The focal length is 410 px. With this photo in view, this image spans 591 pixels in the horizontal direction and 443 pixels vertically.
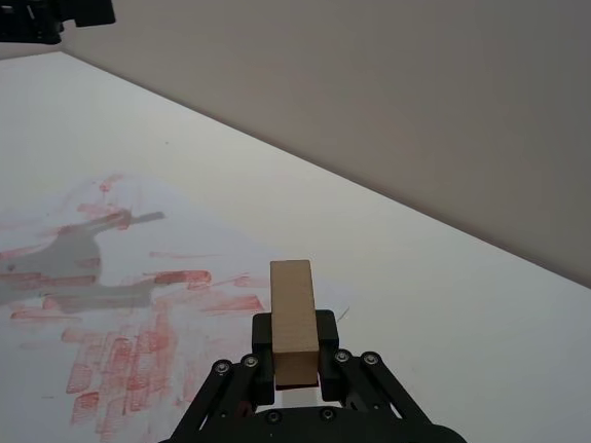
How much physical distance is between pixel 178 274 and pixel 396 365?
6.47 inches

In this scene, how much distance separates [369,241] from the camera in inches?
13.70

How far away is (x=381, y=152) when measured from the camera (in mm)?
402

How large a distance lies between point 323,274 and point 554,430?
0.168 m

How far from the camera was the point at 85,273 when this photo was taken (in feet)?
0.955

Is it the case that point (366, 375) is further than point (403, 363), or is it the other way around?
point (403, 363)

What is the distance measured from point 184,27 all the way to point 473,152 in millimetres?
374

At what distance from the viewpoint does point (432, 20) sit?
12.89 inches

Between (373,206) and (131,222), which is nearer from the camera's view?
(131,222)

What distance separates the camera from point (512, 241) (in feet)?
1.188

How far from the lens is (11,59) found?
651 mm

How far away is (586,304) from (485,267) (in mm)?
73

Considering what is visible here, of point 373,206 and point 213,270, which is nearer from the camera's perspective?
point 213,270

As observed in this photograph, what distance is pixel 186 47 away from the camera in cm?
50.9

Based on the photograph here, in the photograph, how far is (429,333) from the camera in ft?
0.908

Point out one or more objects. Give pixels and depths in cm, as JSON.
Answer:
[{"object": "stamp", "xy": [292, 318], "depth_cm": 15.5}]

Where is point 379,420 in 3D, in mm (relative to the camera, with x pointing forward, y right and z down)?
(106, 22, 52)

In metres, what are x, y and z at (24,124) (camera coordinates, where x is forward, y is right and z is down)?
(0.466, -0.321, -0.115)
